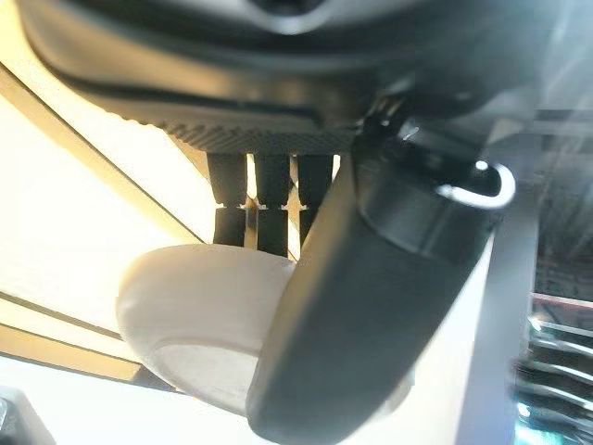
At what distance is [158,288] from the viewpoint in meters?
0.096

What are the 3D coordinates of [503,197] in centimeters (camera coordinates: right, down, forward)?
(4.3, -0.8, 6.1)

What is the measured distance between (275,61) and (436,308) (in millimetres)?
62

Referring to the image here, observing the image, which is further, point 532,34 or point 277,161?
point 277,161

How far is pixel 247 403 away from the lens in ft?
0.301

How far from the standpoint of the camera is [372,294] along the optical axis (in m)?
0.065

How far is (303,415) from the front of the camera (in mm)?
84

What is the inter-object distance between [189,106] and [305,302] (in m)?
0.048

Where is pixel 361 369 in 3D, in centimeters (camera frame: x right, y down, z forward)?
(1.4, 3.5, 7.4)

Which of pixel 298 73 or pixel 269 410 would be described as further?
pixel 269 410

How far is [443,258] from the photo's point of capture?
60mm

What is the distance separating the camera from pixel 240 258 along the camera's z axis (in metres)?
0.100

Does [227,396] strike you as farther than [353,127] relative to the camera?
Yes

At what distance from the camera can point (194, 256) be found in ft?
0.326

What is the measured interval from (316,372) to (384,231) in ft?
0.139

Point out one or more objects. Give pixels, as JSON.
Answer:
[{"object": "white plate", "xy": [200, 325]}]

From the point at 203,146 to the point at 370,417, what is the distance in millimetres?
93

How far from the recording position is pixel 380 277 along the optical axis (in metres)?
0.063
